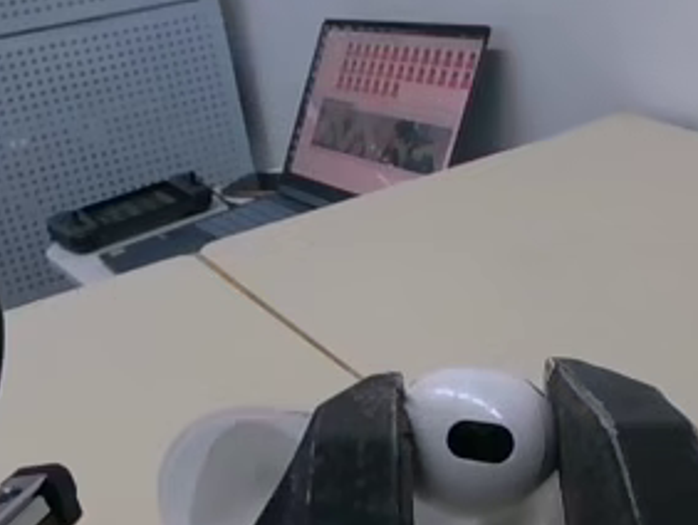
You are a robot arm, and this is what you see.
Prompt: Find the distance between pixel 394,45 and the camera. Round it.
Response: 0.98 m.

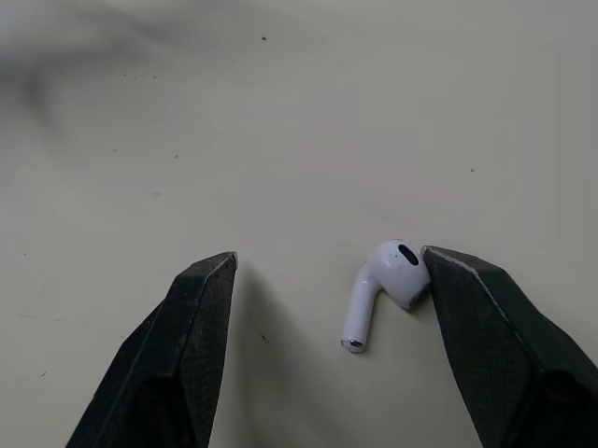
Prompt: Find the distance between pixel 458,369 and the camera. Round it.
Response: 0.08 m.

